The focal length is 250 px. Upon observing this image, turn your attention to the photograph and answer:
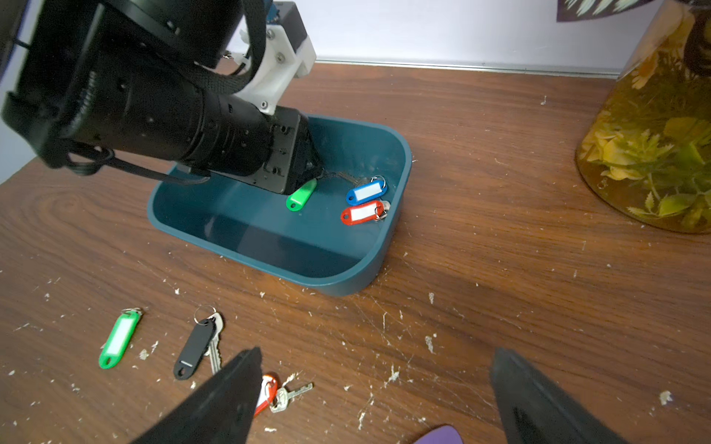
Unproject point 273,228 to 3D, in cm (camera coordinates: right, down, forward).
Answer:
(-11.0, 0.6, 29.9)

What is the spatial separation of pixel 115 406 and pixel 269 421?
0.15 meters

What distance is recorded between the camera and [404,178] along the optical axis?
0.721 feet

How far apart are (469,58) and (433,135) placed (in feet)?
0.53

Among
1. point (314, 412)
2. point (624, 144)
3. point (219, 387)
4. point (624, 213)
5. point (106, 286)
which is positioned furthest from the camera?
point (106, 286)

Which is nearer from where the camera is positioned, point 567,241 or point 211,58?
point 211,58

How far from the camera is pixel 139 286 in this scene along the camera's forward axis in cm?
28.8

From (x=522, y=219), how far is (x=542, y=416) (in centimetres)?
23.7

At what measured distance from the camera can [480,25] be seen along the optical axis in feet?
1.20

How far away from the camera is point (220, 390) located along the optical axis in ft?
0.25

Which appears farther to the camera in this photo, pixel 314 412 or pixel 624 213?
pixel 624 213

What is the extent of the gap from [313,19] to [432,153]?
1.089 ft

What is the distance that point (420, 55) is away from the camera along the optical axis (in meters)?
0.43

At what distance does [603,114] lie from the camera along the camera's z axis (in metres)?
0.24

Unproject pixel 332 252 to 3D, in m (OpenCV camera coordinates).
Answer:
(-0.035, 0.030, 0.271)

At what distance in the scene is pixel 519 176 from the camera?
0.29 metres

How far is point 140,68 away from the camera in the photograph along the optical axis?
0.12 m

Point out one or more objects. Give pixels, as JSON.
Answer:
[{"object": "green key tag", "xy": [301, 194]}]
